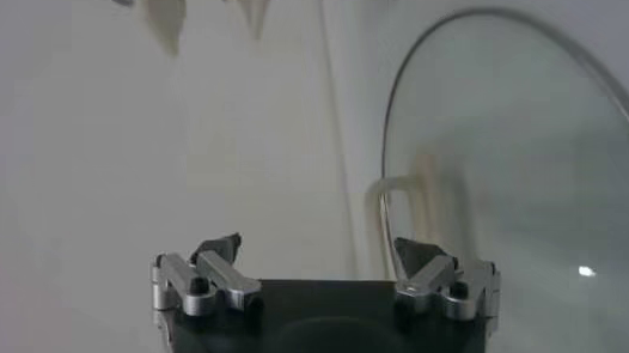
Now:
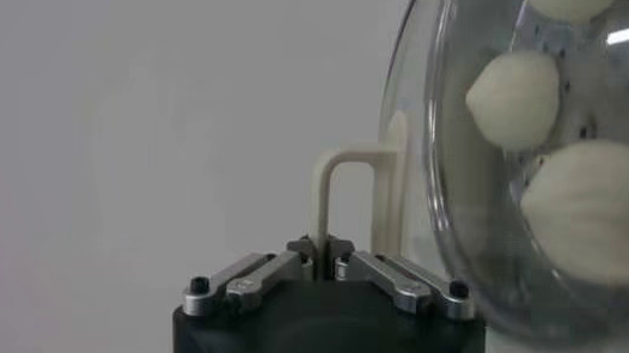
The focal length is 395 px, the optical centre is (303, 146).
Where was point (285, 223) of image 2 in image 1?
[86, 110]
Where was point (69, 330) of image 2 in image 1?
out of view
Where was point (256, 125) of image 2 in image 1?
[35, 17]
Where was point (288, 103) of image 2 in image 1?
out of view
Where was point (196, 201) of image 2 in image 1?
out of view
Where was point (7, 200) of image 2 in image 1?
out of view
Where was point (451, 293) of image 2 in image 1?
on the gripper
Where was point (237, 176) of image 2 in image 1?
[24, 72]
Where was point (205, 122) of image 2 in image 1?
out of view
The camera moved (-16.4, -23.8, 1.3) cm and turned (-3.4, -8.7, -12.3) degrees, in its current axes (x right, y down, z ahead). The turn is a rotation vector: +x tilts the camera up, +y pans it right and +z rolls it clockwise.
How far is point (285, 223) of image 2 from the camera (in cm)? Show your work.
Same point in image 1: (86, 110)
Lens distortion: small
Without the rotation = (86, 110) rotated by (3.4, 8.7, 12.3) degrees = (170, 53)
Shift in y = 53 - 223 = -170 px
Pixels from centre = 53 - 146 = -93 px
Depth = (focal length * move down - pixels from centre * move ahead) / shift = (395 * (-23.8) - (-93) * 1.3) / (-170) = (-9401 - (-120.9)) / (-170) = -9280.1 / (-170) = 54.6 cm
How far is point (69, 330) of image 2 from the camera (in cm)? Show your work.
Same point in image 1: out of view, so can't triangulate
Depth by eye ≈ 55.3 cm
